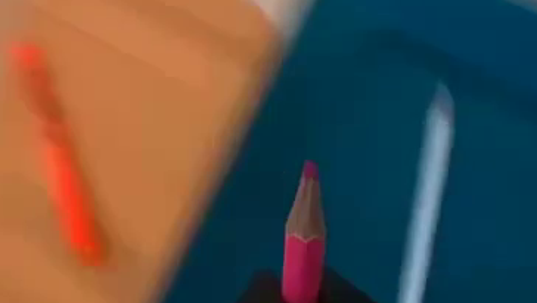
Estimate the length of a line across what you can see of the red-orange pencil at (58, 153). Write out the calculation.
Actual size ≈ 13.1 cm
Endpoints: (26, 43), (90, 263)
Size in the image = √((90 − 26)² + (263 − 43)²) = 229 px
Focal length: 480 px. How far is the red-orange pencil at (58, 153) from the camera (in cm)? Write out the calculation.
Distance = focal length × actual size / size in the image = 480 × 13.1 / 229 = 27.5 cm
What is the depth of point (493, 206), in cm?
20.7
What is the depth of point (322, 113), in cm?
22.5
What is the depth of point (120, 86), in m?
0.258
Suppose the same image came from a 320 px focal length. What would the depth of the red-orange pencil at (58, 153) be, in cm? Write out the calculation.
Distance = focal length × actual size / size in the image = 320 × 13.1 / 229 = 18.3 cm
